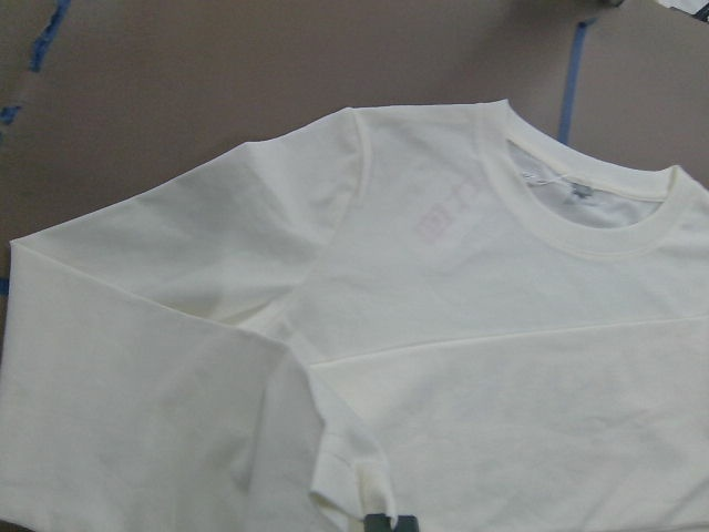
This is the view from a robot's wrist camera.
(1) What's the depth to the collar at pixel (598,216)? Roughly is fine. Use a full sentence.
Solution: The range from the camera to the collar at pixel (598,216) is 17 inches.
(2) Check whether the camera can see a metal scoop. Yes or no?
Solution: No.
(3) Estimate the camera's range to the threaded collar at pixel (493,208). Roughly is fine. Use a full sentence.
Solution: I can't tell, because I don't see any threaded collar.
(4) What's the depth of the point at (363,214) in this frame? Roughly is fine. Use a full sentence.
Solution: Along the camera's viewing axis, the point at (363,214) is 15 inches out.
